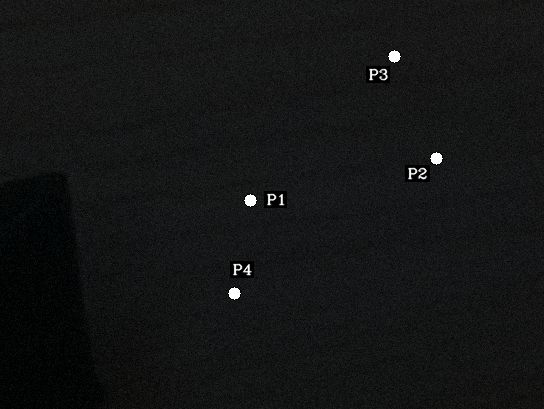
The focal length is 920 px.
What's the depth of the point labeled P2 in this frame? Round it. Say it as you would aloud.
eleven centimetres
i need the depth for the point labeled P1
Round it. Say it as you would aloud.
eleven centimetres
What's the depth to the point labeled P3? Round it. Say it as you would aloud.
eleven centimetres
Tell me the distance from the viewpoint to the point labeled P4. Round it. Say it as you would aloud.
ten centimetres
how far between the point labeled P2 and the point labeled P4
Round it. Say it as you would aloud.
three centimetres
